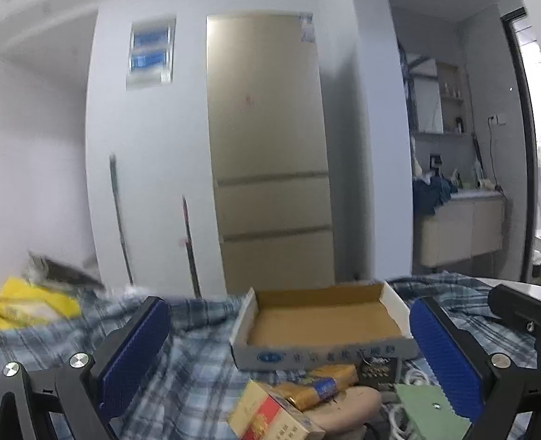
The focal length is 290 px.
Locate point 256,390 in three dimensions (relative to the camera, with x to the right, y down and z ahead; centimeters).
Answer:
(-1.5, 15.3, 22.8)

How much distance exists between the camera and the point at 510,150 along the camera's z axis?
1.476 metres

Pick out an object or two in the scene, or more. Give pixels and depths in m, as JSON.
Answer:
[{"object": "red-and-gold cigarette pack", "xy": [275, 429], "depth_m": 0.187}, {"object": "beige plush toy", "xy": [350, 412], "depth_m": 0.192}, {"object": "green snap pouch", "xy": [430, 417], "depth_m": 0.177}, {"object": "empty shallow cardboard box", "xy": [324, 320], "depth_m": 0.440}]

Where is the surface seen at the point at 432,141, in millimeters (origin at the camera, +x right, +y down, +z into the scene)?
(1153, -563, 1769)

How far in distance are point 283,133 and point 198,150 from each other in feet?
2.207

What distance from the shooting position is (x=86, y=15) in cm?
147.8

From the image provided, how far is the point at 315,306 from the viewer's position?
0.480 metres

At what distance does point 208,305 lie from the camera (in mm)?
466

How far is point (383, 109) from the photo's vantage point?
131.9 cm

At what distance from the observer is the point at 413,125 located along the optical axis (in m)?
1.748

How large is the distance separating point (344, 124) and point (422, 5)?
132.4 centimetres

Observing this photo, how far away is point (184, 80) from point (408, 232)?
1608 millimetres

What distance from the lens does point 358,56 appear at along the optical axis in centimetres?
130.4

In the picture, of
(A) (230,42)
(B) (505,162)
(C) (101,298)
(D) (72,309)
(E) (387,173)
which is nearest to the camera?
(D) (72,309)

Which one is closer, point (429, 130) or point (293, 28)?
point (293, 28)

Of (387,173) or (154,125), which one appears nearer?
(387,173)

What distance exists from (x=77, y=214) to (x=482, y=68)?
14.300 ft

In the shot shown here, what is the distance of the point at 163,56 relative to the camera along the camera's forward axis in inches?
61.60
